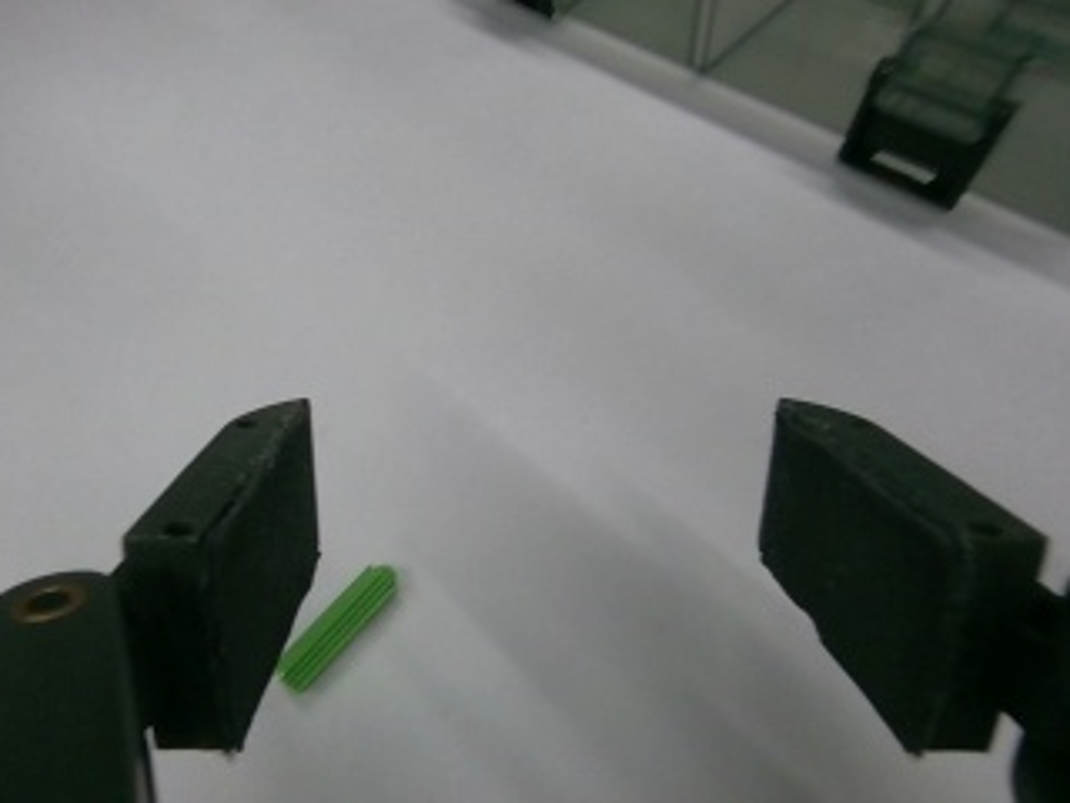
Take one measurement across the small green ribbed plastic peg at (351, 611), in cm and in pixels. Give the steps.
Real size ≈ 2.5 cm
Edge pixels: (284, 682), (392, 569)
Size in pixels = √((392 − 284)² + (682 − 569)²) = 156 px
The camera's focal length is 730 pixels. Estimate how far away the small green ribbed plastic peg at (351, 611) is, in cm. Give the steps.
Depth = focal length × real size / size in pixels = 730 × 2.5 / 156 = 11.7 cm
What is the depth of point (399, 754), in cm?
11.5
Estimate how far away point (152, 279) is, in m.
0.175
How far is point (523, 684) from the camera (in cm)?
11.8
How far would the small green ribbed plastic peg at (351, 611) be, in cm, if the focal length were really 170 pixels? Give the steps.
Depth = focal length × real size / size in pixels = 170 × 2.5 / 156 = 2.7 cm
